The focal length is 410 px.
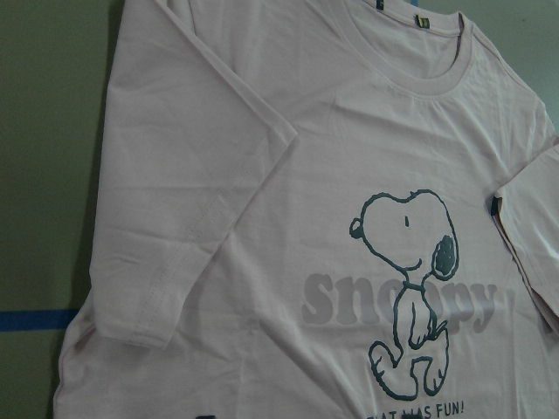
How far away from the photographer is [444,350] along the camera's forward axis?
343mm

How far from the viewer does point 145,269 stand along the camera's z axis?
0.233 meters

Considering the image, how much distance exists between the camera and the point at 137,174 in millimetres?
243

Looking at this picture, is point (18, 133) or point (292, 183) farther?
point (292, 183)

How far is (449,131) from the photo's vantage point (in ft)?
1.270

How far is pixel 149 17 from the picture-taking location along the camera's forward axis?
26.0cm

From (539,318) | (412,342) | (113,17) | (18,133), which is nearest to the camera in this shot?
(18,133)

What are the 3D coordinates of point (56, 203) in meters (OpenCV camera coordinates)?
(-0.122, -0.004, 0.221)

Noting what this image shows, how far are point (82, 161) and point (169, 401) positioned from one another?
5.74 inches

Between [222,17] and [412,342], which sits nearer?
[222,17]

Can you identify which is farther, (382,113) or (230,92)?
(382,113)

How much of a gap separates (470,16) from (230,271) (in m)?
0.382

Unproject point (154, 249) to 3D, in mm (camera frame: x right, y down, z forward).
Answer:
(-74, 22, 239)

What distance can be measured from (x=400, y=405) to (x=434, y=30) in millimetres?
342

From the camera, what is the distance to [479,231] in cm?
38.7

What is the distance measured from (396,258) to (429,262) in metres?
0.037

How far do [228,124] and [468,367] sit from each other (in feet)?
0.952

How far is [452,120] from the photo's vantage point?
39.1 centimetres

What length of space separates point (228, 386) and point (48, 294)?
11.6 cm

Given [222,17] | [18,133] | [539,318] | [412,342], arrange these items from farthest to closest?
1. [539,318]
2. [412,342]
3. [222,17]
4. [18,133]

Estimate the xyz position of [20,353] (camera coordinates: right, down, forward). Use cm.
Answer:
(-13.1, 7.1, 20.4)

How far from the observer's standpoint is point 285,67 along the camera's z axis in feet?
1.002

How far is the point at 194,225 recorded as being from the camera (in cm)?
25.5
